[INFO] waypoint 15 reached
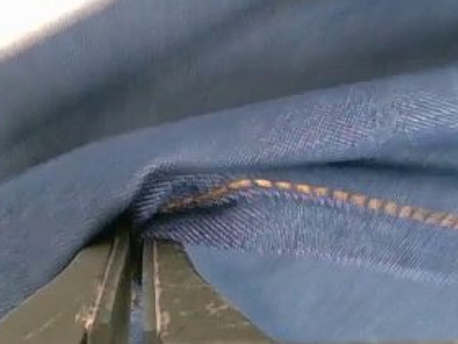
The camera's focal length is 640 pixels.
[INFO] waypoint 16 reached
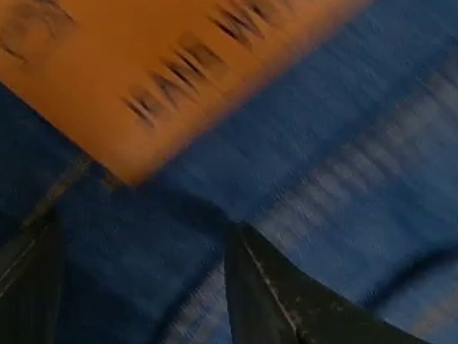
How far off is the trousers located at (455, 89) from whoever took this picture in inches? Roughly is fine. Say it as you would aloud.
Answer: six inches
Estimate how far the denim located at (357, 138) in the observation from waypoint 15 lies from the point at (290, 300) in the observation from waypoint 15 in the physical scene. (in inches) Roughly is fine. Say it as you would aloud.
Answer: three inches
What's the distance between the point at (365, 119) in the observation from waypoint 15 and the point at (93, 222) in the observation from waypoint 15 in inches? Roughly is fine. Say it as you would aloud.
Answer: three inches
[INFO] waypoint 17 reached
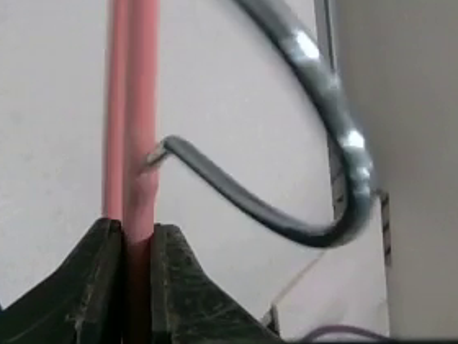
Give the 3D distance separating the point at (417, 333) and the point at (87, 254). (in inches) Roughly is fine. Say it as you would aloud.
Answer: twenty-six inches
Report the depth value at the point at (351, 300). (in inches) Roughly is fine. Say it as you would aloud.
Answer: twenty-five inches
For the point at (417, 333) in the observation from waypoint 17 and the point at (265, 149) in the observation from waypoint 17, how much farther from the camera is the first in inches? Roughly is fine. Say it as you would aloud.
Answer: ten inches
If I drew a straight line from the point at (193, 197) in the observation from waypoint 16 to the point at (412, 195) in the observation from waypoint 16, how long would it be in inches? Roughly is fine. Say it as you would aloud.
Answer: two inches
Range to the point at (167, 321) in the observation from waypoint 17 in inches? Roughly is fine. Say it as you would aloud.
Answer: three inches
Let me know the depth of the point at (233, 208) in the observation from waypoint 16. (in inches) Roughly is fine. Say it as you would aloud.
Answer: six inches
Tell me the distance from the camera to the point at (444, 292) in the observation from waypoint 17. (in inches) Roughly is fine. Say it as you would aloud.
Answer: twenty-seven inches
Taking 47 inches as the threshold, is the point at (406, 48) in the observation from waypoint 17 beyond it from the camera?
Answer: no
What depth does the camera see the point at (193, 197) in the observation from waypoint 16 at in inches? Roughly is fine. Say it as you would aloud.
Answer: six inches
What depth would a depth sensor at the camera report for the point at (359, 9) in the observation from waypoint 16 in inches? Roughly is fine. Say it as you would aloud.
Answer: six inches
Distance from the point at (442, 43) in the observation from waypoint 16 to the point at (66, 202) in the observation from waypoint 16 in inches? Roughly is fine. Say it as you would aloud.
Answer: four inches
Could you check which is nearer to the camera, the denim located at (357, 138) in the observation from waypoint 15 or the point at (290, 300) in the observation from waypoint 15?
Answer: the denim located at (357, 138) in the observation from waypoint 15
